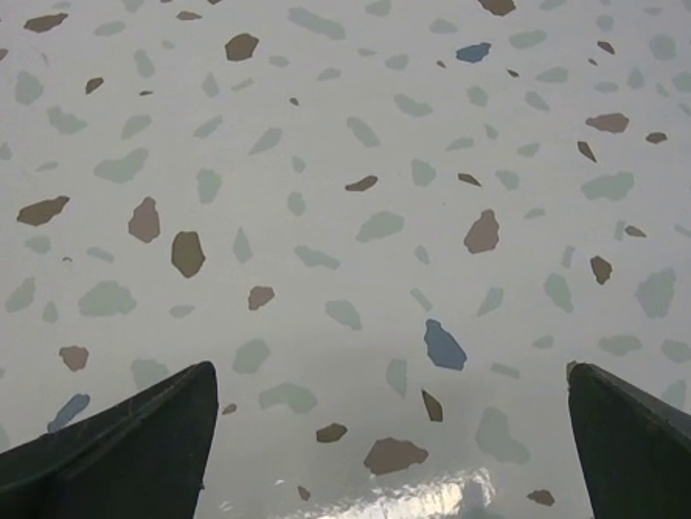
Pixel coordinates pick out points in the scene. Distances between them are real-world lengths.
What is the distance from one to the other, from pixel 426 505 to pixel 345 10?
237 millimetres

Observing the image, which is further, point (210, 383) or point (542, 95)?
point (542, 95)

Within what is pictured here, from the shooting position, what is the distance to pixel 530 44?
0.301m

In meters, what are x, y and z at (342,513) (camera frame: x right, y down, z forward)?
(-0.001, 0.081, 0.190)

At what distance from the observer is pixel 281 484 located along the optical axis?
7.69 inches

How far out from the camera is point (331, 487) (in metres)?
0.195

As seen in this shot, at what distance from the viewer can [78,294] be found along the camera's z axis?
0.230m

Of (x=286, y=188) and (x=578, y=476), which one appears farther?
(x=286, y=188)

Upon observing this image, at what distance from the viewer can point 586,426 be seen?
0.427 ft

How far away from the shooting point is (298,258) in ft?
0.782

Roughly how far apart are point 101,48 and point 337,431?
0.208 m

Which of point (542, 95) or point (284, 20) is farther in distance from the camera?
point (284, 20)

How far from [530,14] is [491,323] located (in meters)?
0.177

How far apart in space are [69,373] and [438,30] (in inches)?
8.89

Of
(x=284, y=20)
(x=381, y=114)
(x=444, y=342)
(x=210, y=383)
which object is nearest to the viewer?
(x=210, y=383)

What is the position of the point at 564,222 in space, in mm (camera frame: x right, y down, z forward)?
(91, -15, 248)

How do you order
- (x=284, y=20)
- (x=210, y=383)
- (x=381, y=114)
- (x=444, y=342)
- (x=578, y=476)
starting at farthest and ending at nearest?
(x=284, y=20)
(x=381, y=114)
(x=444, y=342)
(x=578, y=476)
(x=210, y=383)

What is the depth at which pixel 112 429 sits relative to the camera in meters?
0.101

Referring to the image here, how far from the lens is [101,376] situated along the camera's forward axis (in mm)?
214

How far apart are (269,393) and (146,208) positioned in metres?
0.093

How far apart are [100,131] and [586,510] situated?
0.241 m

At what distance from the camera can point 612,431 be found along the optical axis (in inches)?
4.46

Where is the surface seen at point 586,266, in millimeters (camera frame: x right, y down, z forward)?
(96, 3, 237)
